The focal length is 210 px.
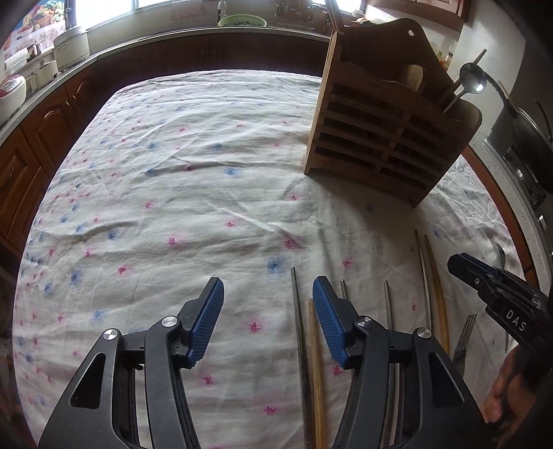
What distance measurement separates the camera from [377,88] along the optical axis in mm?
116

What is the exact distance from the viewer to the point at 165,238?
0.486ft

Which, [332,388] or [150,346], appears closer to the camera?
[150,346]

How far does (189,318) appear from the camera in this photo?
0.079 metres

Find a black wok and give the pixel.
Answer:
(532, 138)

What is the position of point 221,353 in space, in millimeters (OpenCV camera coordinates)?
(-27, 77, 111)

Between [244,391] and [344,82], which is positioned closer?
[244,391]

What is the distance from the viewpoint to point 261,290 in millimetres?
136

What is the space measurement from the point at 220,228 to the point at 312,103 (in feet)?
0.862

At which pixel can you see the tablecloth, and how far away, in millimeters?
(166, 172), 184 millimeters

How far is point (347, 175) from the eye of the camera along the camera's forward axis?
0.196m

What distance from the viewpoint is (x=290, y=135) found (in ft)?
0.768

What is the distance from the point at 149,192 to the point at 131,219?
0.102 feet

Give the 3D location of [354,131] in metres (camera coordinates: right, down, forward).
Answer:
(0.074, -0.080, 0.155)

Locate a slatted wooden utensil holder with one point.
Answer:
(387, 138)

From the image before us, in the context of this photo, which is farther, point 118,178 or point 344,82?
point 118,178

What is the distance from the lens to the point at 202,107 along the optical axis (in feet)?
0.845

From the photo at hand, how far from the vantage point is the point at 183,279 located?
5.27 inches

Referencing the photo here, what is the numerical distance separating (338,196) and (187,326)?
16.6 cm

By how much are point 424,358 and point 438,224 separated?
20.8 centimetres

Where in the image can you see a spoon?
(471, 81)
